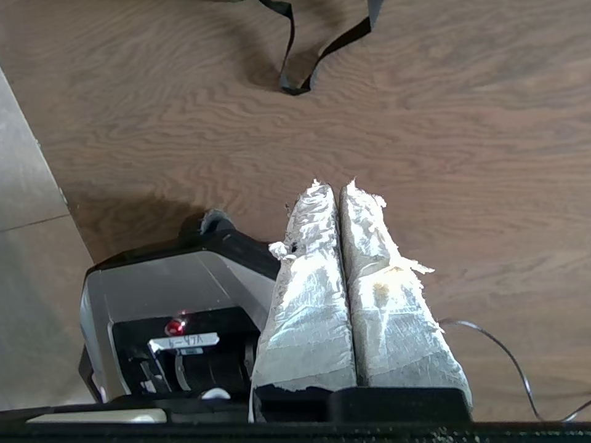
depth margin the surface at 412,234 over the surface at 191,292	13.6 centimeters
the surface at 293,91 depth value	69.2 centimeters
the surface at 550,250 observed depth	69.2 centimeters
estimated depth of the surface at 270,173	77.0 centimeters
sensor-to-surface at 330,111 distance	69.6 centimeters
